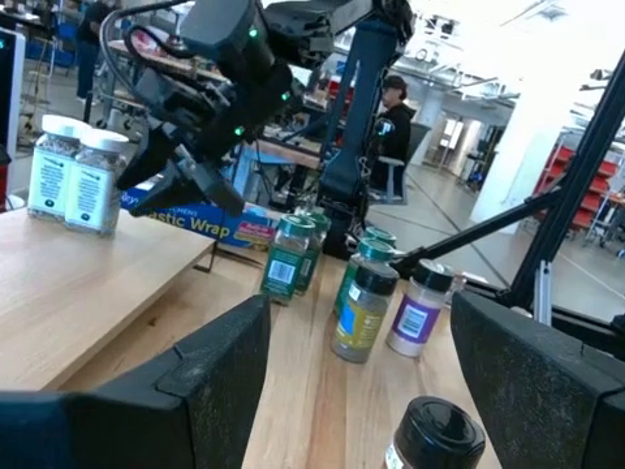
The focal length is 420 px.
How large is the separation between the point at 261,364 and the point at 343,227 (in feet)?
2.183

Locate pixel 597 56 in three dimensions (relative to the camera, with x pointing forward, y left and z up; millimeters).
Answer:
(3999, -2741, 1712)

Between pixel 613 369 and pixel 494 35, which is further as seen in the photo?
pixel 494 35

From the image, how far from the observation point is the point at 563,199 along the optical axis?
0.701 metres

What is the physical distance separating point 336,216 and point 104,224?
0.398 meters

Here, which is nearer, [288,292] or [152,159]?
[152,159]

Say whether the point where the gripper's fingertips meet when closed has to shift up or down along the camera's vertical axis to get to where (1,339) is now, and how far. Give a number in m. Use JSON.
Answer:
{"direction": "down", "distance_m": 0.049}

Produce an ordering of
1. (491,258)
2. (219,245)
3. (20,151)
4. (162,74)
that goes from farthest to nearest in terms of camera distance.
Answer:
(491,258), (20,151), (219,245), (162,74)

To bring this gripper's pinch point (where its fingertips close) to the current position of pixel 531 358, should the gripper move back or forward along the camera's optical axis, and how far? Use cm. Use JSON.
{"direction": "back", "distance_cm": 3.8}

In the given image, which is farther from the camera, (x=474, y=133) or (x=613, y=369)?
(x=474, y=133)

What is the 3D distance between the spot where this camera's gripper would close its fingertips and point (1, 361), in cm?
25.9

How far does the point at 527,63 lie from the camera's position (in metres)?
4.291

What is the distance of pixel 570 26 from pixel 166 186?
4909mm

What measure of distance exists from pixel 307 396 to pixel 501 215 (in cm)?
53.8

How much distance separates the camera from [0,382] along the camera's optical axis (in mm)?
244

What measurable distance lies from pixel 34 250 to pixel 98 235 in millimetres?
76

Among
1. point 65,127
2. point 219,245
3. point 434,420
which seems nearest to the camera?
point 434,420

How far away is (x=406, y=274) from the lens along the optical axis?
76.8cm

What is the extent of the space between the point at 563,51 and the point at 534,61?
26.0 cm

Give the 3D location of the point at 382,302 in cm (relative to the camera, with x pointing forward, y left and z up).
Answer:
(44.0, -7.3, -7.2)

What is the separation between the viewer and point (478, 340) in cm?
9.0

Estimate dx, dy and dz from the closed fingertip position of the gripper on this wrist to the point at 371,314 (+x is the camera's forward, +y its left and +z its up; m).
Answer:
(0.332, -0.051, -0.064)

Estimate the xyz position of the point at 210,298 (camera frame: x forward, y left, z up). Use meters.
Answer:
(0.494, 0.119, -0.075)

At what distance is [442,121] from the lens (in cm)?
465.7

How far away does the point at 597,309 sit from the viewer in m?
3.000

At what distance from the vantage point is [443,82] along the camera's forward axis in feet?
14.890

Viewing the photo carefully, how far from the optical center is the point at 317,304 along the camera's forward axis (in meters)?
0.561
